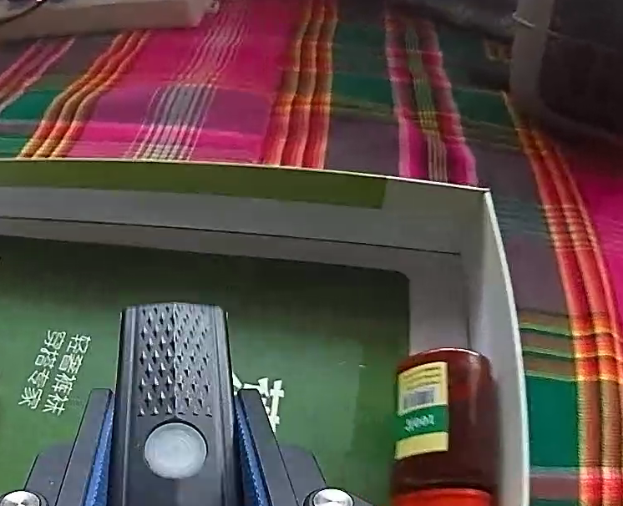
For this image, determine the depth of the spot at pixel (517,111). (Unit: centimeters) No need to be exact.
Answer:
roughly 30 centimeters
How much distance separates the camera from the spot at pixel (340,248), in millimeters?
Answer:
roughly 200 millimeters
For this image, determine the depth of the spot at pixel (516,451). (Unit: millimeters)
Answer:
roughly 123 millimeters
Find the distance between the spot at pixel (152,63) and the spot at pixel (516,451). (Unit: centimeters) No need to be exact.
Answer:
roughly 30 centimeters
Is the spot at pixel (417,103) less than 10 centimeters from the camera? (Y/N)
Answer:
N
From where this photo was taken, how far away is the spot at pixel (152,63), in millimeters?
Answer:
roughly 309 millimeters
